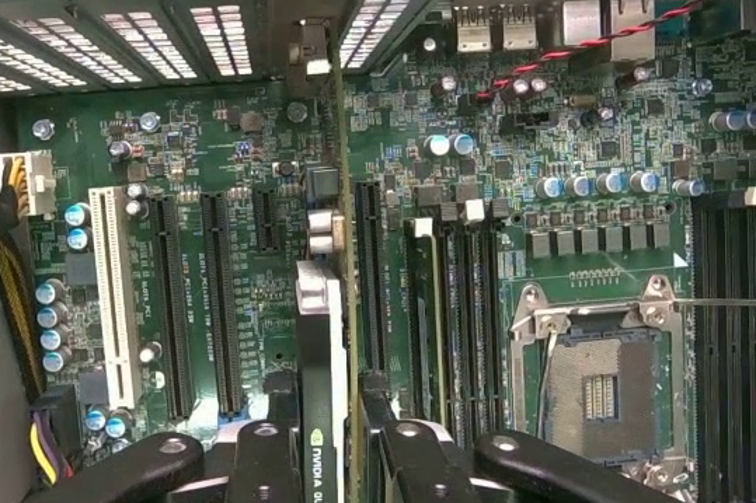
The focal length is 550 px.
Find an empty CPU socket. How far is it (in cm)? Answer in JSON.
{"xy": [594, 383], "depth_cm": 23.5}
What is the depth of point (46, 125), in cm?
21.7
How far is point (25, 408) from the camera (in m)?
0.221
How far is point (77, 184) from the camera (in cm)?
22.0
